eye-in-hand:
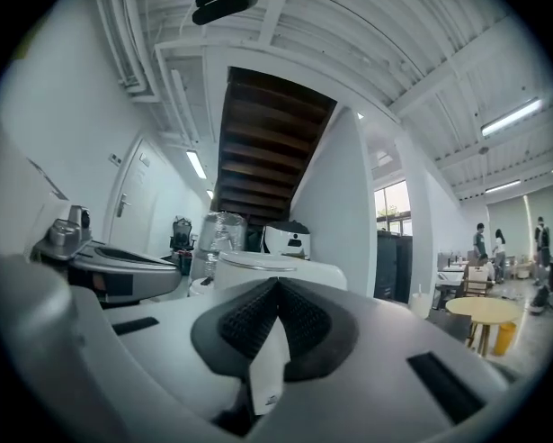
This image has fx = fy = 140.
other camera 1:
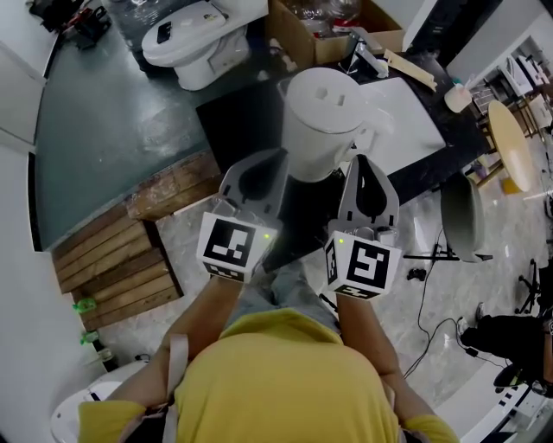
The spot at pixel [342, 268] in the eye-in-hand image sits 116 centimeters from the camera.
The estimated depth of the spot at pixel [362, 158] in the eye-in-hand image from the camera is 106 centimeters.
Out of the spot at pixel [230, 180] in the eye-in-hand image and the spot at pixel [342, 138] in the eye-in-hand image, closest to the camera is the spot at pixel [342, 138] in the eye-in-hand image.
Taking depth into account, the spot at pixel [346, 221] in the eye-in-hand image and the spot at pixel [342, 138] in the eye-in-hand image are 101 centimeters apart.
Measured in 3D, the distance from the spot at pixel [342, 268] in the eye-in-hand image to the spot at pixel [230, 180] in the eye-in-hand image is 203 centimeters.
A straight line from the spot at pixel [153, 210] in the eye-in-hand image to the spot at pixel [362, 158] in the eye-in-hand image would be 365 centimeters long.
